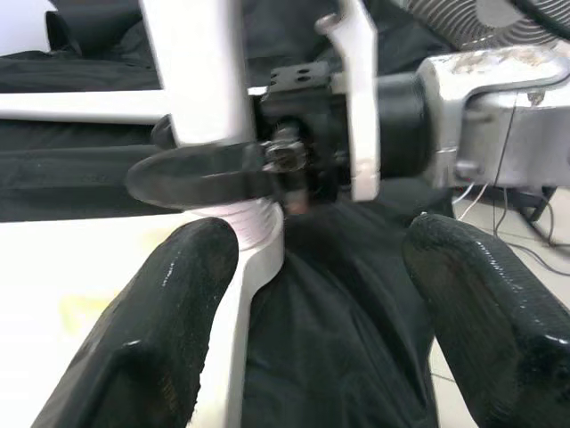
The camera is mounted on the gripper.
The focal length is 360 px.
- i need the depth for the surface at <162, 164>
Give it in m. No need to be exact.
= 0.14
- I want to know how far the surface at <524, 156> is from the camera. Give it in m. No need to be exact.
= 0.14
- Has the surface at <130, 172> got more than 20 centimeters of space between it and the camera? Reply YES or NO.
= NO
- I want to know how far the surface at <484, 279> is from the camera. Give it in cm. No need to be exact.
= 7
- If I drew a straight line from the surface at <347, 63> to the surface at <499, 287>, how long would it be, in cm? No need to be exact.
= 10
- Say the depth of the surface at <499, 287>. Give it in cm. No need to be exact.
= 6
